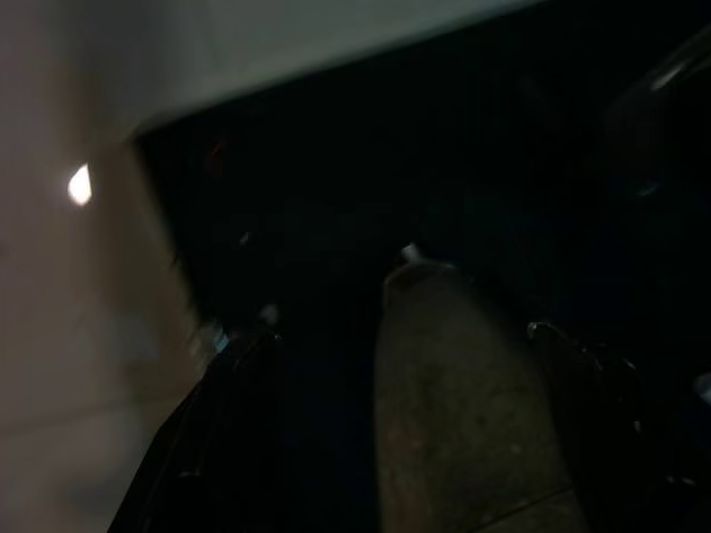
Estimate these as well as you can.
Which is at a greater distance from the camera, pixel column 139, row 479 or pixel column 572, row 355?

Pixel column 572, row 355

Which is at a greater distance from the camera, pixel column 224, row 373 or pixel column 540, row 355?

Pixel column 540, row 355

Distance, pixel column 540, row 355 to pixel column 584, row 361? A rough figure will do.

2 centimetres

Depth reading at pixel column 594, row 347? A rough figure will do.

9 centimetres

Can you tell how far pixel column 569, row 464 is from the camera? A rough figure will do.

9 centimetres

